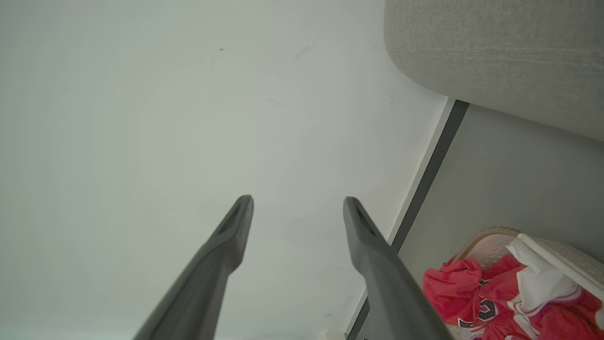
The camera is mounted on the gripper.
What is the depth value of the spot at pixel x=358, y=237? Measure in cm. Roughly 8.4 centimeters.
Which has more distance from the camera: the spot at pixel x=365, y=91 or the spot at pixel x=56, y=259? The spot at pixel x=56, y=259.
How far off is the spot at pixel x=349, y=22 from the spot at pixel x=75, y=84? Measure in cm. Roughly 57.8 centimeters.
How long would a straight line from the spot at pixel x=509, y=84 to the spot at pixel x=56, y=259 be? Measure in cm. Roughly 106.8 centimeters.
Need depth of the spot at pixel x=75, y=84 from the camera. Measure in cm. Roughly 45.1 centimeters.
